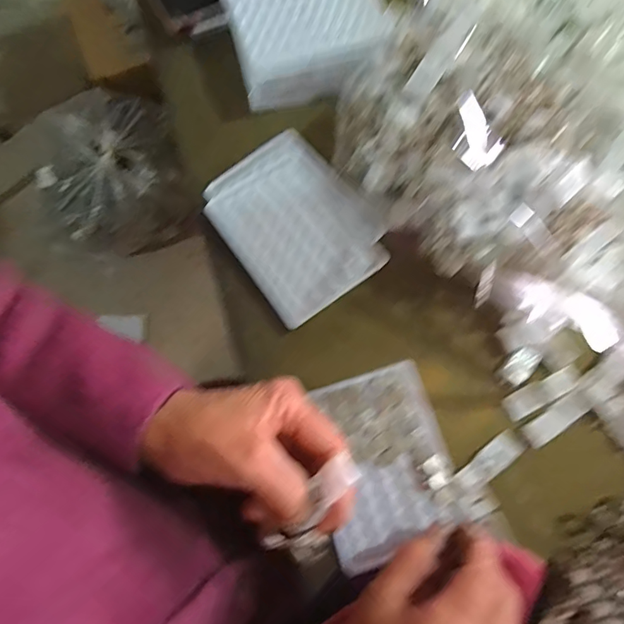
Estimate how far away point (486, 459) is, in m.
0.353
